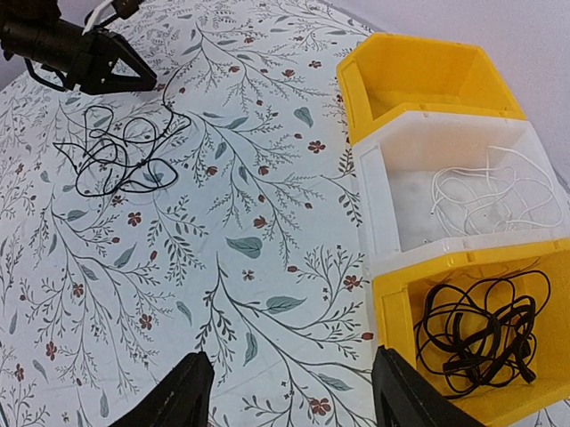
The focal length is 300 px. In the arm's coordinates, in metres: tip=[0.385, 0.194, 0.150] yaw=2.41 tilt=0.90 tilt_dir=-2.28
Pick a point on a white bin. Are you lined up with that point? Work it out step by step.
White bin: pixel (378, 190)
Spot straight below the gripper: (294, 357)
Error right in the image ≈ 0.071 m
Error up in the image ≈ 0.124 m
Image right, in the arm's axes = (cos(yaw), sin(yaw)) = (cos(2.41), sin(2.41)) = (-0.744, 0.668)
Image up, in the arm's axes = (-sin(yaw), cos(yaw)) = (-0.668, -0.744)
Move = error right × image right + error up × image up = 0.071 × (-0.744, 0.668) + 0.124 × (-0.668, -0.744) = (-0.136, -0.045) m
Goal = tip + move = (0.385, 0.194) + (-0.136, -0.045) = (0.249, 0.149) m
Length of the move = √((-0.136)² + (-0.045)²) = 0.143 m
Lined up (within 0.02 m)? 0.143 ≥ 0.02, so no
